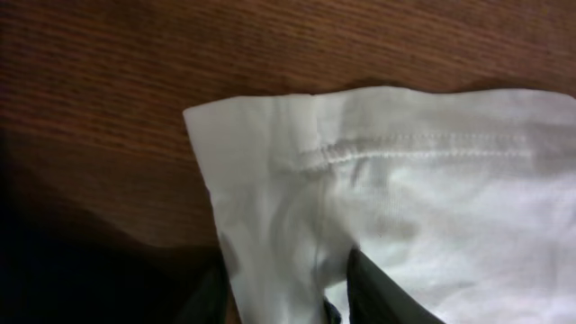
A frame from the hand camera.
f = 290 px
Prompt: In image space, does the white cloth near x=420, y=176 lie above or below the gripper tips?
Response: above

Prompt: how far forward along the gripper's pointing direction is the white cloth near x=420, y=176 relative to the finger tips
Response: 0.4 inches

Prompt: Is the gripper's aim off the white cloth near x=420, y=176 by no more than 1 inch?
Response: no

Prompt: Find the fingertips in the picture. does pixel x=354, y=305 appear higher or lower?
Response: lower

